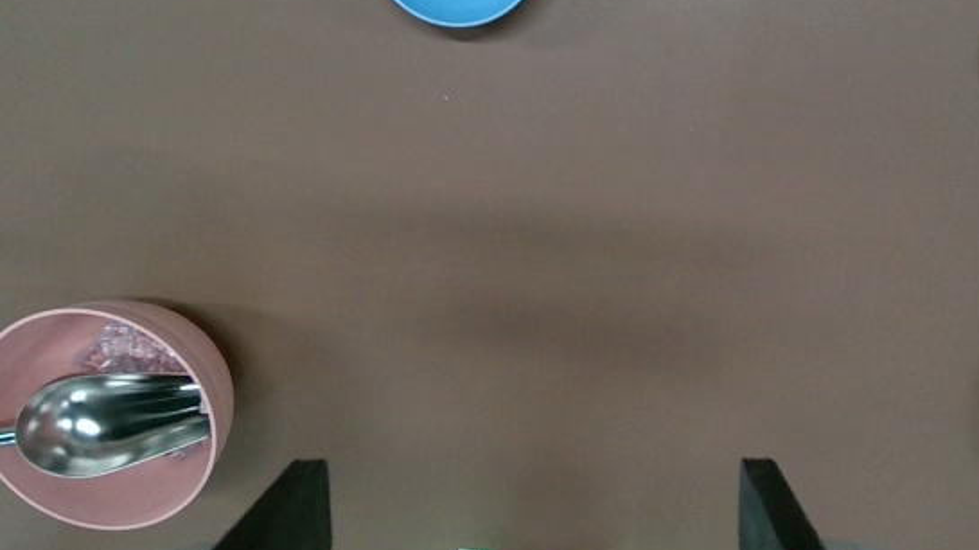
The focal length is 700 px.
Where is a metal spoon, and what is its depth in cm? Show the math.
Pixel: (90, 426)
Edges: (88, 377), (115, 470)
Apparent size = sqrt((115 - 88)^2 + (470 - 377)^2) = 97 px
True size: about 8.5 cm
Distance from the camera = focal length * true size / apparent size = 700 * 8.5 / 97 = 61.3 cm
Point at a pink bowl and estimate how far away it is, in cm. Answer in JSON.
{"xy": [42, 345], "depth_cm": 59.1}
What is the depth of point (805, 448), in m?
0.649
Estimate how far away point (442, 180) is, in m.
0.599
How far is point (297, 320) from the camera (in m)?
0.631
